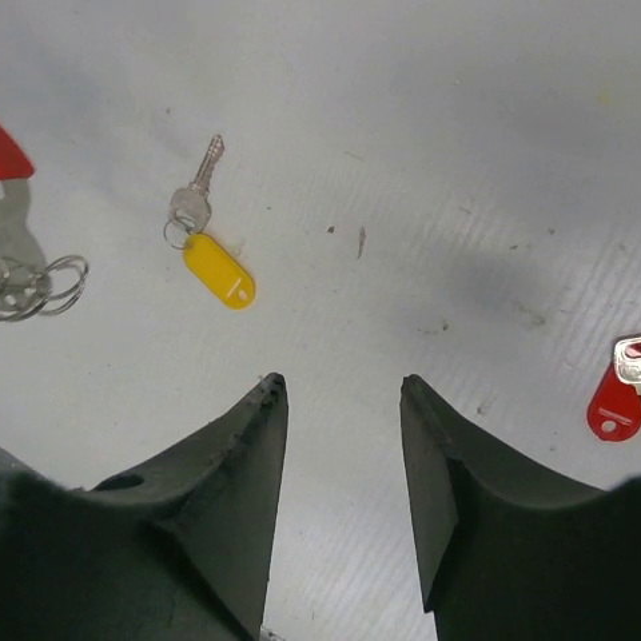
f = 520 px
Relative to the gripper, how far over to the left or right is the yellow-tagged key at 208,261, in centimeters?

7 centimeters to the left

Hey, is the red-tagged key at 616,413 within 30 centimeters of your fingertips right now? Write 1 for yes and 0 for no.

1

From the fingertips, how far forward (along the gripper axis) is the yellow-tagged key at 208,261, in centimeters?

~12 centimeters

